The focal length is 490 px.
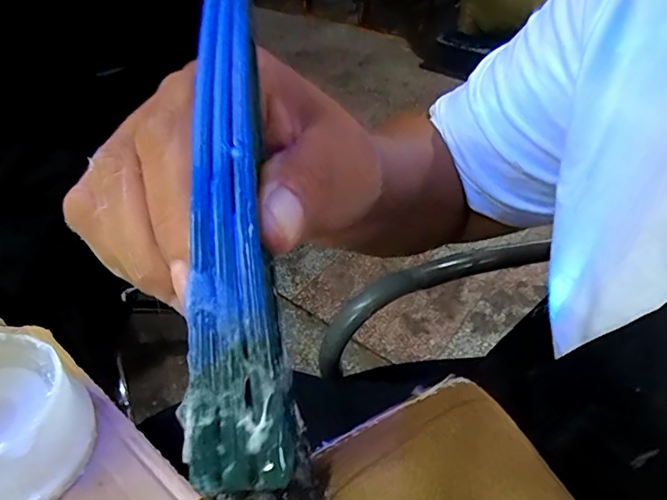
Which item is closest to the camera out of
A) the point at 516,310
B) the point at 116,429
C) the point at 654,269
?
the point at 654,269

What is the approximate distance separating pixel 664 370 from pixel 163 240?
185 mm

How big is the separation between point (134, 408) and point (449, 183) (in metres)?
0.90

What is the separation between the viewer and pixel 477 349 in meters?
1.25

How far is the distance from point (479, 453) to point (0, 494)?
9.46 inches

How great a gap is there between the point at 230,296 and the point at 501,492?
0.09 meters

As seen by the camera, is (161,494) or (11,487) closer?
(11,487)

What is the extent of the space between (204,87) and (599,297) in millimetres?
213

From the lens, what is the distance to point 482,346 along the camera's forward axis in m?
1.25

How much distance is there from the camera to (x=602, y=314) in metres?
0.24

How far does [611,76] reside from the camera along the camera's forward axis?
0.24 m

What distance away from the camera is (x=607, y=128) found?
0.24m

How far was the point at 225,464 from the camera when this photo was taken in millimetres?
109

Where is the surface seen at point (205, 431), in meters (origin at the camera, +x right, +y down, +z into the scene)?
(-0.029, 0.041, 0.108)

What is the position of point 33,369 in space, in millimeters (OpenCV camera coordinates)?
(-179, 71, 274)

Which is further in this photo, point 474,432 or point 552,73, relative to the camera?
point 552,73

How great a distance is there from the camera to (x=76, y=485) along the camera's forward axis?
10.34 inches

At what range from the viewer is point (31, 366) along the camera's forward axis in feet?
0.90

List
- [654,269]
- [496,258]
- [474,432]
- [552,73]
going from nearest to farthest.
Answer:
[474,432] < [654,269] < [552,73] < [496,258]

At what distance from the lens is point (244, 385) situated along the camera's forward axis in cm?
10.9

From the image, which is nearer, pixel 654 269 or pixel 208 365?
pixel 208 365

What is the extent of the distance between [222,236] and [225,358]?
0.091 ft

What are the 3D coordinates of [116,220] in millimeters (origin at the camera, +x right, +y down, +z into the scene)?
(-56, -7, 121)
